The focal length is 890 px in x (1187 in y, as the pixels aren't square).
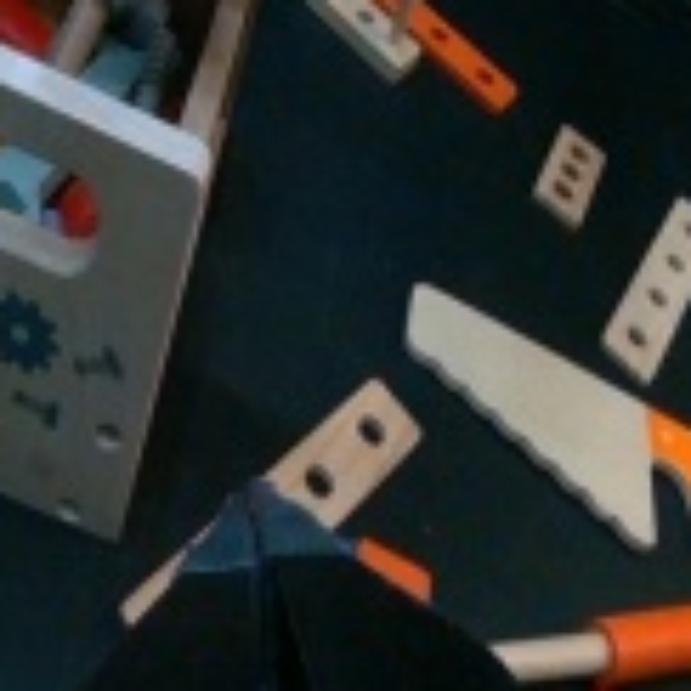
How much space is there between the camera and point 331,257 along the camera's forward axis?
0.40m

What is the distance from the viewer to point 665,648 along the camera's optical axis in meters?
0.34

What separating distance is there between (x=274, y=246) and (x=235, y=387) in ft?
0.23

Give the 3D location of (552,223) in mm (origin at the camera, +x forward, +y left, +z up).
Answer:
(481, -106, 47)

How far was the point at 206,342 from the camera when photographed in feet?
1.15

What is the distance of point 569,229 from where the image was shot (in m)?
0.48

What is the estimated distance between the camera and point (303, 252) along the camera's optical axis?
399mm

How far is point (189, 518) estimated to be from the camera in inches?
12.03

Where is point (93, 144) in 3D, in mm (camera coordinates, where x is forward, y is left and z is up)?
(203, 59, 35)

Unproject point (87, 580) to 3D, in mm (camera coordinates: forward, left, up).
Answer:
(279, 83, -57)

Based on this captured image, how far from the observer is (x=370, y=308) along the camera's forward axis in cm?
39.7

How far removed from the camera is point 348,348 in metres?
0.38

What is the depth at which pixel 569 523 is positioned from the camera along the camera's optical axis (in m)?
0.38
